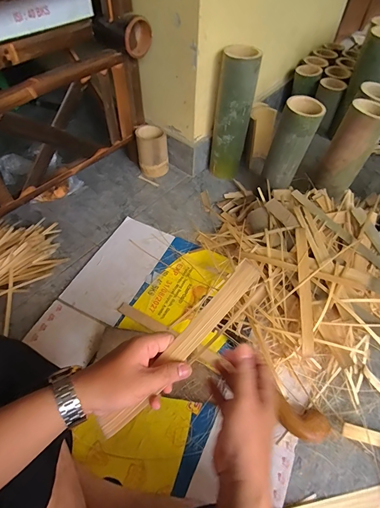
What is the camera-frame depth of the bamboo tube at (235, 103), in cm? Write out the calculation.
Edge pixels: (244, 45), (222, 179)
True span parallel to the image plane ≈ 36.7 cm
Apparent span = sqrt((244 - 222)^2 + (179 - 45)^2) = 136 px
Focal length ≈ 310 px
Distance = focal length * true span / apparent span = 310 * 36.7 / 136 = 83.7 cm
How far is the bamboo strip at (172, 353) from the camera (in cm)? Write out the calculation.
Edge pixels: (256, 265), (102, 432)
True span parallel to the image plane ≈ 28.2 cm
Apparent span = sqrt((256 - 102)^2 + (432 - 265)^2) = 227 px
Distance = focal length * true span / apparent span = 310 * 28.2 / 227 = 38.5 cm
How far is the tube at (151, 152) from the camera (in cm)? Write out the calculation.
Edge pixels: (148, 124), (155, 178)
True span parallel to the image plane ≈ 16.0 cm
Apparent span = sqrt((155 - 148)^2 + (178 - 124)^2) = 54 px
Distance = focal length * true span / apparent span = 310 * 16.0 / 54 = 91.9 cm
